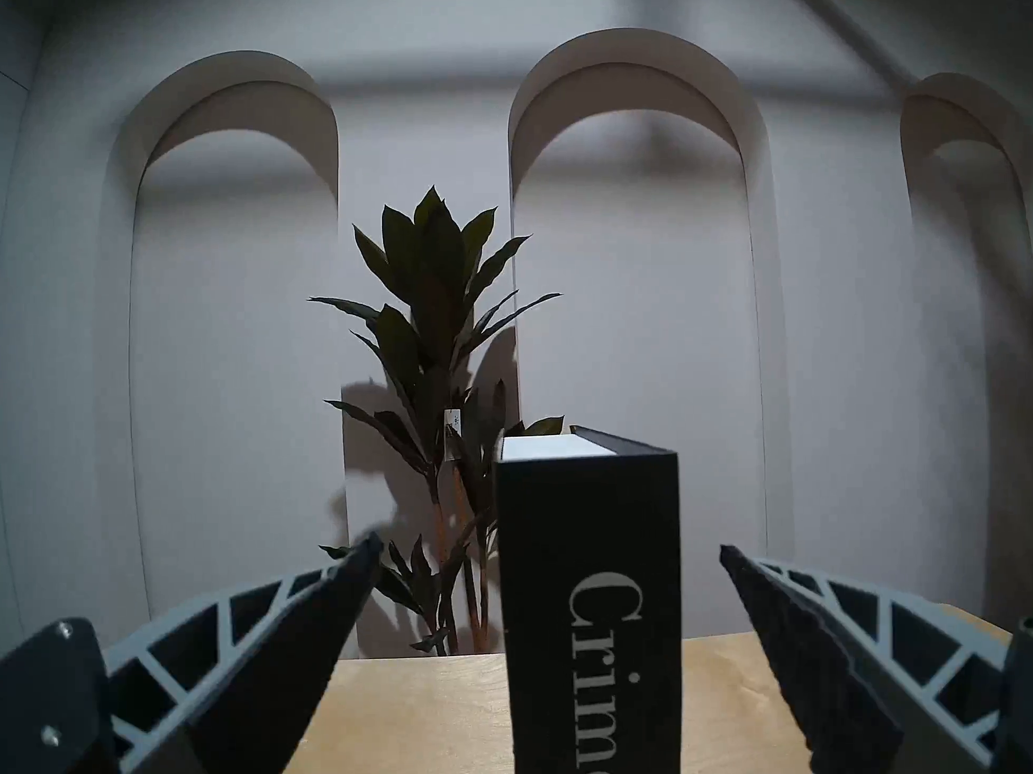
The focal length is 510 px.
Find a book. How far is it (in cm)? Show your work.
Position in the image: (591, 587)
Opposite edges: (509, 689), (681, 684)
Apparent span = sqrt((681 - 509)**2 + (689 - 684)**2) = 172 px
Actual span ~ 3.9 cm
Depth = focal length * actual span / apparent span = 510 * 3.9 / 172 = 11.6 cm
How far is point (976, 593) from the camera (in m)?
1.752
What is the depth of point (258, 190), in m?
1.547
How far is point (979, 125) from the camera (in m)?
1.754
